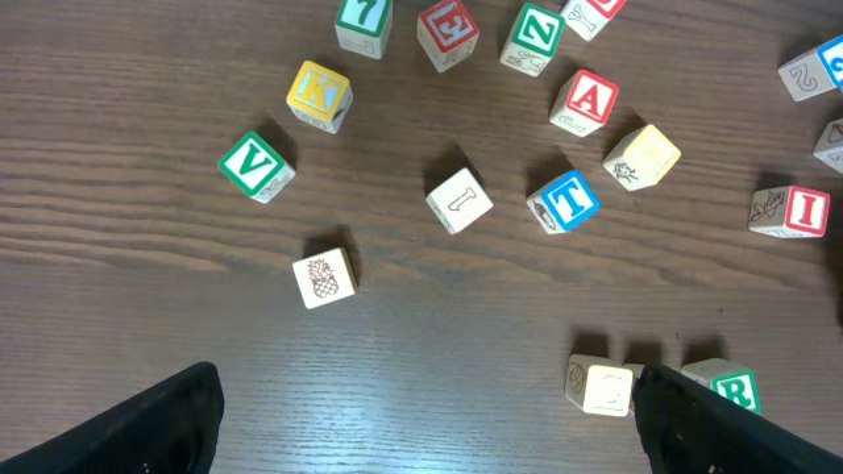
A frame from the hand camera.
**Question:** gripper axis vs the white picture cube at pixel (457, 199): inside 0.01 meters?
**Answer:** No.

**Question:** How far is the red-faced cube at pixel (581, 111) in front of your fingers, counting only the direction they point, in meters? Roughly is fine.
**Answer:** 0.21

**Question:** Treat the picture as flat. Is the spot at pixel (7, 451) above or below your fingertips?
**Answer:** Below.

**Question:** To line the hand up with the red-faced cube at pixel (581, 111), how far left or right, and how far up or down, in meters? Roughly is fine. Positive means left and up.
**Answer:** [-0.10, 0.02]

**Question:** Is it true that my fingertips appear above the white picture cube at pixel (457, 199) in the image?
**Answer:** No.

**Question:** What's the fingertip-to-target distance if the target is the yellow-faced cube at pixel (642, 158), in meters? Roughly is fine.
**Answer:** 0.25

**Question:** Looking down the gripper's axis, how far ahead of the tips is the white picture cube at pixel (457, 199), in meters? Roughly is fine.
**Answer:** 0.18

